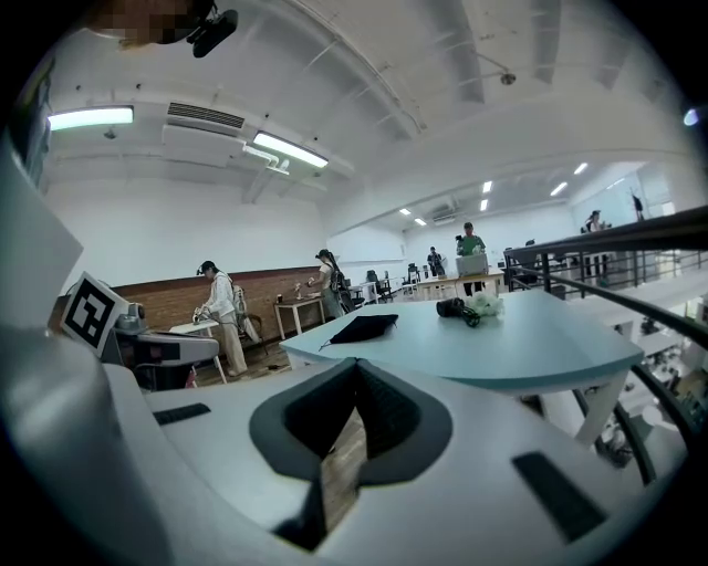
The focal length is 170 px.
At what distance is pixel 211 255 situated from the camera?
228.6cm

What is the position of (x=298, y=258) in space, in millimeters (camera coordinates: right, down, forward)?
(-1253, -473, 3518)

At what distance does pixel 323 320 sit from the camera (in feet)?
12.74

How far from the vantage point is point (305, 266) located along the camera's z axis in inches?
145.51

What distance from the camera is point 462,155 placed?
6.617 ft

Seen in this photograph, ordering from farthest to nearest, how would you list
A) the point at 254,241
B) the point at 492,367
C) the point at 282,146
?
1. the point at 254,241
2. the point at 282,146
3. the point at 492,367

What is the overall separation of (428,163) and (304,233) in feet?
9.53

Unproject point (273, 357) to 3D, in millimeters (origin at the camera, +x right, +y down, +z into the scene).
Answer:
(-1215, 1159, 2208)

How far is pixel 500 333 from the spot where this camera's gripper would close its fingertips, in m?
0.55

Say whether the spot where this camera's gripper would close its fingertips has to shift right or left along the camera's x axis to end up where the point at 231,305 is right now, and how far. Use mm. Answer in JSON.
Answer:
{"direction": "left", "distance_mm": 1620}

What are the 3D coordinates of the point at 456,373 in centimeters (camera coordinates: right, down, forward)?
(22.0, 20.5, 30.6)

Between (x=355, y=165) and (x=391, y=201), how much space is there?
1199 mm

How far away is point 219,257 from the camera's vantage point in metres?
2.38

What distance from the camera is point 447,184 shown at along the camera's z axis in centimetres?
227.0

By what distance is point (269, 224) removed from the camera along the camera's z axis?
3.09 meters

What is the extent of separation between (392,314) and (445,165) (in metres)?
2.77

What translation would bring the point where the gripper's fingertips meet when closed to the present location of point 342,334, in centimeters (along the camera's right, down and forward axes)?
(-4.8, 17.5, 57.0)

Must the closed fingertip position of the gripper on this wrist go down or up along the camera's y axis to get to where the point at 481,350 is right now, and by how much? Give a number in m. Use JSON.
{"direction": "down", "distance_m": 0.133}

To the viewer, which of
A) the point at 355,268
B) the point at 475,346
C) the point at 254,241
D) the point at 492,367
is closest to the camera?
the point at 492,367

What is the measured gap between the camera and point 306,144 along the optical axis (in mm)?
2197

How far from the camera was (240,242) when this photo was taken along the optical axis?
8.764 feet

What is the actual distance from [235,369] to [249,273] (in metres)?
1.69

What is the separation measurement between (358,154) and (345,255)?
8.333 feet

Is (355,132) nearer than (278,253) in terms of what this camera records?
Yes

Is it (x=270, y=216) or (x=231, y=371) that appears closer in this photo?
(x=231, y=371)

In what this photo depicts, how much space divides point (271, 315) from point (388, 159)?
12.383ft

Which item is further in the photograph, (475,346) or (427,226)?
(427,226)
